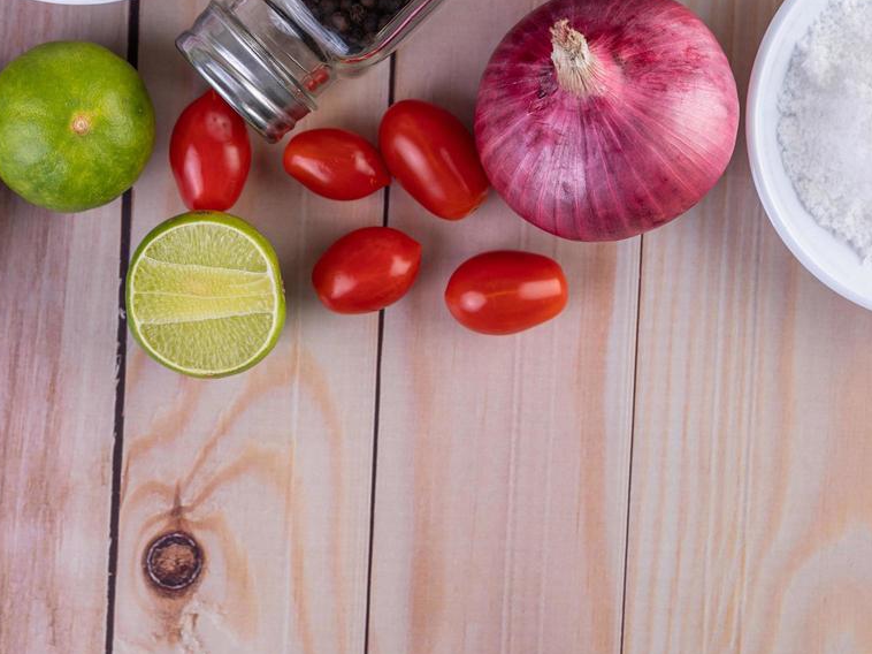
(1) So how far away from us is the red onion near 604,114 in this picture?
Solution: I'd say 0.353 m.
